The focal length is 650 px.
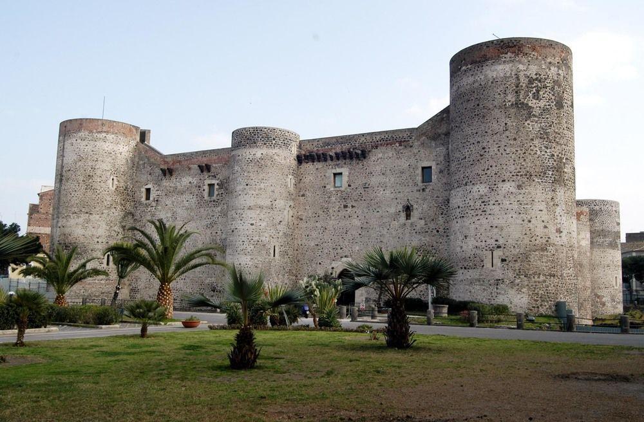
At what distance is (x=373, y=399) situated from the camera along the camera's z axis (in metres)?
8.71

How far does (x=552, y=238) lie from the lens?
2855cm

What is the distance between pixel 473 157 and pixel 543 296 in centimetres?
690

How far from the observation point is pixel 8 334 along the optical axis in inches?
709

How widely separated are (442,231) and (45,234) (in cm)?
4625

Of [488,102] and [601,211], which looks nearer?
[488,102]

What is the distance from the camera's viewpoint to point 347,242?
3641 centimetres

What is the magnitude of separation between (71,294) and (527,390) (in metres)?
36.1

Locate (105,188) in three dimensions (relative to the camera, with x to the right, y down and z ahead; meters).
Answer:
(-13.88, -1.42, 41.66)

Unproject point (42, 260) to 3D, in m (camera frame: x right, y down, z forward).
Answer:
(-12.27, 2.16, 28.52)

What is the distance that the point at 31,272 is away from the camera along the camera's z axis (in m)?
27.5

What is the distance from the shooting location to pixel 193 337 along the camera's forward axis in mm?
17500

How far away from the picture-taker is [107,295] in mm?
40906

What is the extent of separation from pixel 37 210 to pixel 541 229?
184ft

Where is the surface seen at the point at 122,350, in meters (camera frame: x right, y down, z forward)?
(-4.28, 2.99, 13.97)

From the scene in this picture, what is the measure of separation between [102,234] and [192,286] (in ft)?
22.3

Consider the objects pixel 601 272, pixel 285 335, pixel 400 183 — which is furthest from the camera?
pixel 601 272

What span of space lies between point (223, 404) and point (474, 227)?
22.9 metres

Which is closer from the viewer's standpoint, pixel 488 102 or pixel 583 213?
pixel 488 102

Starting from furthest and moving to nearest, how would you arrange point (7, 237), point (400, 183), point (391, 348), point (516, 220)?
1. point (400, 183)
2. point (516, 220)
3. point (391, 348)
4. point (7, 237)

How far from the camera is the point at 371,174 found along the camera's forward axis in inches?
1428

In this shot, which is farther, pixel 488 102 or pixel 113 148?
pixel 113 148

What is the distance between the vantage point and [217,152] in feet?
134
